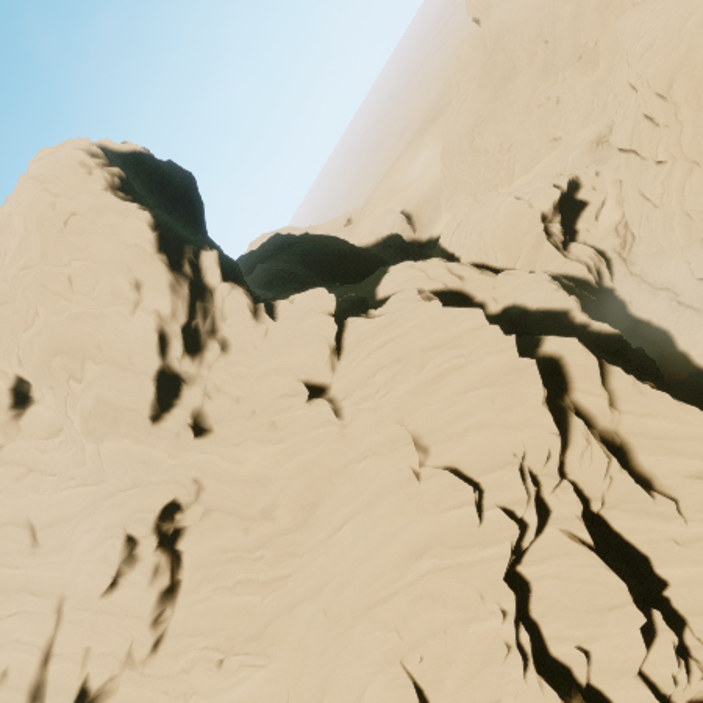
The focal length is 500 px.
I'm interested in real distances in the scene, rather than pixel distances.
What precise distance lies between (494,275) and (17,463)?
1331 inches

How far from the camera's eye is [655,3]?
38184 mm

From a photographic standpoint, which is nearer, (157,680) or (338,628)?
(338,628)

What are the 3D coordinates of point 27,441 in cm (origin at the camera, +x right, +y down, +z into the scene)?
(-1880, 514, 2766)

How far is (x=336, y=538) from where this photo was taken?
22858mm

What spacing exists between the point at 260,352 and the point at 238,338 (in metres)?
1.47

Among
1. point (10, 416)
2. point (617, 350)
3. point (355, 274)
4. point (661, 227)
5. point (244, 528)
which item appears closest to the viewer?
point (244, 528)

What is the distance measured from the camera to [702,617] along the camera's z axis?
814 inches

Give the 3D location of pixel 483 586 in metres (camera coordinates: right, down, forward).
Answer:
(4.52, 8.20, 19.22)

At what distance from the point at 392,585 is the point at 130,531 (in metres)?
12.4

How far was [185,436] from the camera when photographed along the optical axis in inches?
986

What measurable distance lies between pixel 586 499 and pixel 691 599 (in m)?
4.57

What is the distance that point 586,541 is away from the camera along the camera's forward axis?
20.5 metres

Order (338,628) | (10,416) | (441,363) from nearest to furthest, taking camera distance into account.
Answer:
1. (338,628)
2. (441,363)
3. (10,416)

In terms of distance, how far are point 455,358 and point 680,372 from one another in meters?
21.0

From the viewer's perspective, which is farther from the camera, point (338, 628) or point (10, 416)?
point (10, 416)

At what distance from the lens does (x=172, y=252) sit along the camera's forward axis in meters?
26.4

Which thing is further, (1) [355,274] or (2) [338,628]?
(1) [355,274]

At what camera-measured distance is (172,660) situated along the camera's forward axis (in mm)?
24555

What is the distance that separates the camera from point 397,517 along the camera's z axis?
21201 millimetres

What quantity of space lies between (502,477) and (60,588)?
21743 mm

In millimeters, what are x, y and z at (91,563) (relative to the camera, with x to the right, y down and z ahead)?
(-12388, 9913, 23490)

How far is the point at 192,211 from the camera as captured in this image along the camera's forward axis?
32278 mm
